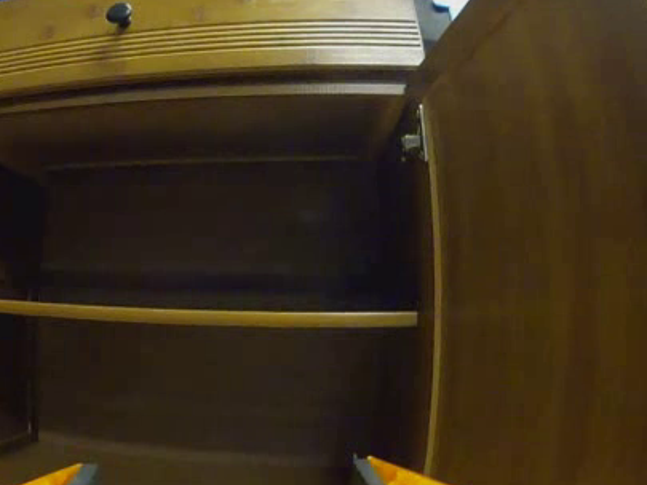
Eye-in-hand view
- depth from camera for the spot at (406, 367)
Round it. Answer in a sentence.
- Measured from the camera, the spot at (406, 367) is 48 centimetres away.
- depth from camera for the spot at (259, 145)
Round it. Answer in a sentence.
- Measured from the camera, the spot at (259, 145) is 64 centimetres away.
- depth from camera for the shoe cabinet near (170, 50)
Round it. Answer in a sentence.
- Measured from the camera, the shoe cabinet near (170, 50) is 44 centimetres away.
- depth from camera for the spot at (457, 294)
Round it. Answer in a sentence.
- Measured from the camera, the spot at (457, 294) is 37 centimetres away.
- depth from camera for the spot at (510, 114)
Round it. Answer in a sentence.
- Measured from the camera, the spot at (510, 114) is 29 centimetres away.
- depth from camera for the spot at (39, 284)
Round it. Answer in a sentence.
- Measured from the camera, the spot at (39, 284) is 76 centimetres away.
